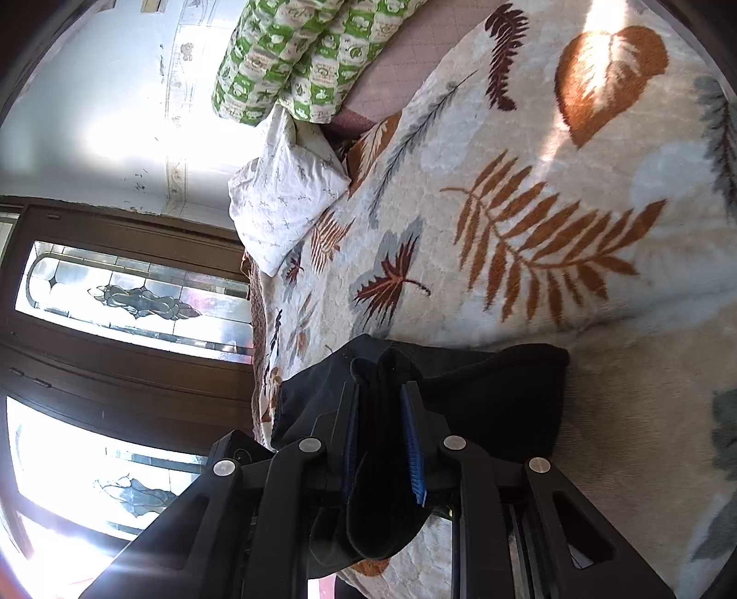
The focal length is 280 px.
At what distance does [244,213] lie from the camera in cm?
57.2

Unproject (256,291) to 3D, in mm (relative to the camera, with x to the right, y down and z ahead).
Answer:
(-365, -76, 809)

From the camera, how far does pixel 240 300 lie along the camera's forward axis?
113.9 centimetres

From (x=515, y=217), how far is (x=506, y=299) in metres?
0.061

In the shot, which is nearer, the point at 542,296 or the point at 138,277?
the point at 542,296

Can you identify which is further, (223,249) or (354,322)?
(223,249)

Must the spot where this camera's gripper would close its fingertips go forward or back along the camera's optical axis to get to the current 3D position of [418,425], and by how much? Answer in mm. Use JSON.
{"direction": "back", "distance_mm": 43}

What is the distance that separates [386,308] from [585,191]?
21.7 centimetres

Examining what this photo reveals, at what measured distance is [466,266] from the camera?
21.2 cm

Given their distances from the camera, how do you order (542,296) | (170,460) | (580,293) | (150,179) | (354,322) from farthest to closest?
1. (170,460)
2. (150,179)
3. (354,322)
4. (542,296)
5. (580,293)

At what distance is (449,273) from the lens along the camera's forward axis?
0.744 ft

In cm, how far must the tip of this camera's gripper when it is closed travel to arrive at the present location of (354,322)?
22.2

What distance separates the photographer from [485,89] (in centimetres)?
20.8

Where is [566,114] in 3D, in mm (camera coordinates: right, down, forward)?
(142, -151, 134)

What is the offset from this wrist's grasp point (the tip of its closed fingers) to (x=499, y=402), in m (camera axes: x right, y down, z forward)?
(0.062, 0.008, 0.003)

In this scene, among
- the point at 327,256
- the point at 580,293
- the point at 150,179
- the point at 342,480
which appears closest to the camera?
the point at 342,480

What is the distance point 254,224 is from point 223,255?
27.21 inches

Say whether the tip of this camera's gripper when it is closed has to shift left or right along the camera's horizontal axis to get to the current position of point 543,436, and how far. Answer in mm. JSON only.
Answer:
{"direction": "right", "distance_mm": 87}

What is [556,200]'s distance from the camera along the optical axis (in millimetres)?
147

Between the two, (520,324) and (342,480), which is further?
(520,324)

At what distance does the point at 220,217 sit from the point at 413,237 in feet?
3.893

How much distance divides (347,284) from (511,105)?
0.988 feet

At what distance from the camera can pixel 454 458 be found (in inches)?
2.81

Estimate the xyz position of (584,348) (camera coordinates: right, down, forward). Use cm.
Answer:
(11.1, 1.7, 12.1)

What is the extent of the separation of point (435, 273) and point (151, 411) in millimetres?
1172

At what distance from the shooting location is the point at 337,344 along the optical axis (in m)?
0.374

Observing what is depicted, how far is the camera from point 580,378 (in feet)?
0.393
